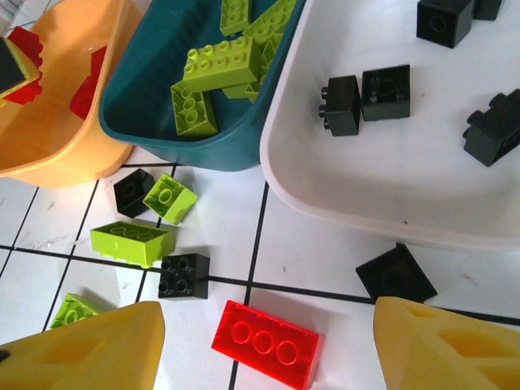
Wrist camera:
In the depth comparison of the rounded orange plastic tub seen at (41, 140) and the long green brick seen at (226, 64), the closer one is the long green brick.
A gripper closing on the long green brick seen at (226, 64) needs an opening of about 36 mm.
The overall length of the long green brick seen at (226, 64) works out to 66 mm.
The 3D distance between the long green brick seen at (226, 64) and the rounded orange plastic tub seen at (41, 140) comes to 272 mm.
